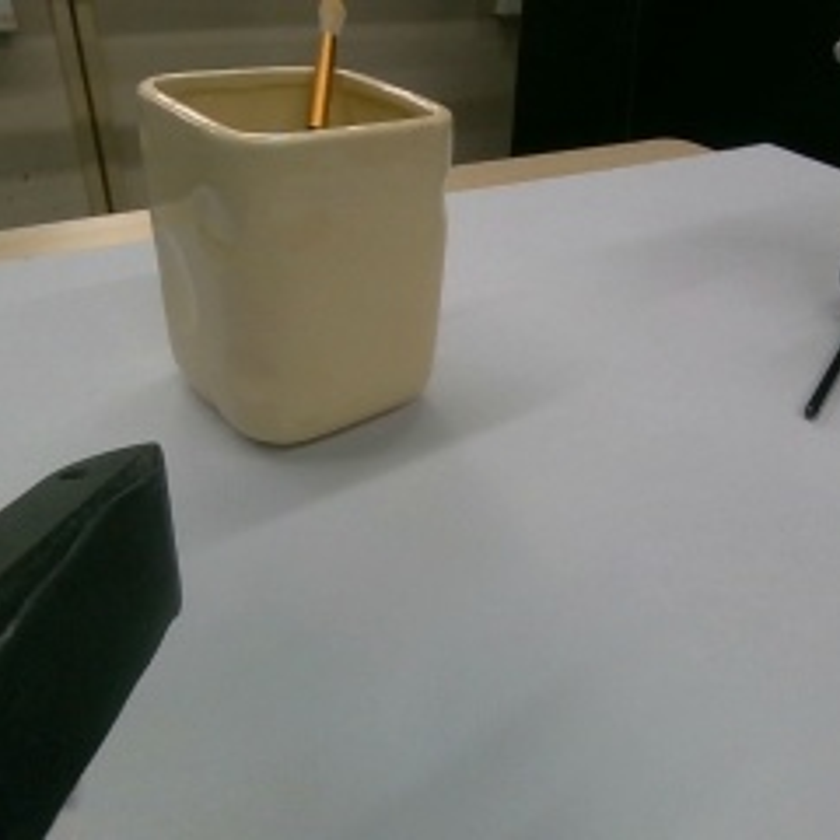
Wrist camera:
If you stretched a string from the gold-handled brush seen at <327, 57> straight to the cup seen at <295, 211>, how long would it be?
Best guess: 9.2 cm.
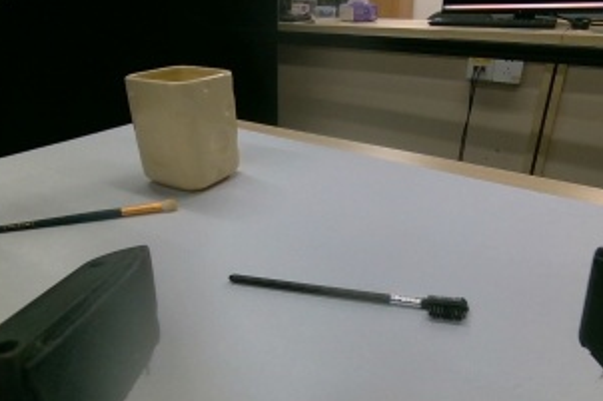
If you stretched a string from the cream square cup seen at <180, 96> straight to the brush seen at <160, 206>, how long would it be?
Best guess: 10.2 cm.
